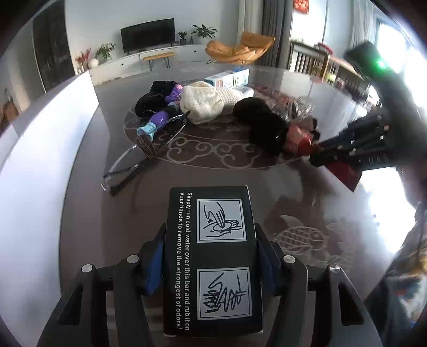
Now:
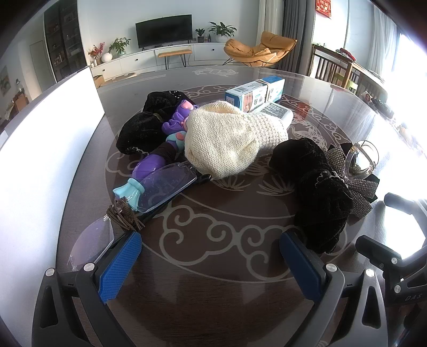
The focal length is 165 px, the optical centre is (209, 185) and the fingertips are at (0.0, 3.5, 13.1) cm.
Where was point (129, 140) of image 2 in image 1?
[145, 105]
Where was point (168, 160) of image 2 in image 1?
[170, 115]
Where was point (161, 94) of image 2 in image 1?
[162, 81]
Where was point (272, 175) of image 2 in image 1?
[235, 122]
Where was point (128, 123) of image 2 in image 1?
[143, 97]
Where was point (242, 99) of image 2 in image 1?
[215, 82]
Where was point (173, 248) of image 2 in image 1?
[175, 155]
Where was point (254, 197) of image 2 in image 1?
[224, 131]
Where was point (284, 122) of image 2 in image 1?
[245, 94]
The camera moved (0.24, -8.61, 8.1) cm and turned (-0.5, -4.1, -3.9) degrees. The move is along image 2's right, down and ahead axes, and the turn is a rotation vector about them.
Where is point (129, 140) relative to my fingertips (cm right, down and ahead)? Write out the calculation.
Match in image 1: (145, 105)
Lens distortion: too large to triangulate
Depth ≈ 15.0 cm
Right of the camera ≈ -8.1 cm
Down from the camera ≈ -4.6 cm
Offset = (right, down, depth) − fingertips = (-8.1, -4.6, 15.0) − (0.0, 3.5, 13.1) = (-8.1, -8.1, 1.9) cm
Between the fingers? no
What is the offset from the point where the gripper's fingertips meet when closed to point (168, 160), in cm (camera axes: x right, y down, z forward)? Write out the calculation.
Match in image 1: (170, 115)
Lens distortion: too large to triangulate
Depth ≈ 14.0 cm
Right of the camera = (x − centre x) × depth / focal length = (168 − 209) × 14.0 / 165 = -3.5 cm
Down from the camera = (y − centre y) × depth / focal length = (160 − 185) × 14.0 / 165 = -2.1 cm
Offset = (right, down, depth) − fingertips = (-3.5, -2.1, 14.0) − (0.0, 3.5, 13.1) = (-3.5, -5.6, 0.9) cm
Between the fingers? no
